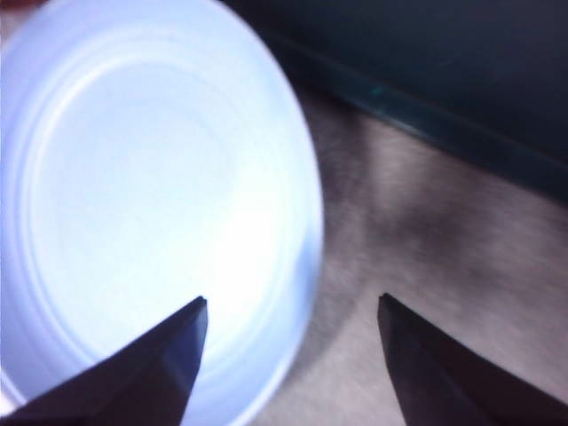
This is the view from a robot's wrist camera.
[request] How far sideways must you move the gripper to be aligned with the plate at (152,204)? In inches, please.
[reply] Left 2.6 in.
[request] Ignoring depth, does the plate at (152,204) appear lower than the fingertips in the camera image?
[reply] No.
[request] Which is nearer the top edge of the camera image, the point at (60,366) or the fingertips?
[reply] The fingertips.
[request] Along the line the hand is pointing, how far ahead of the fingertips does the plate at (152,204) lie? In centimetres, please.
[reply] 7.5 cm.
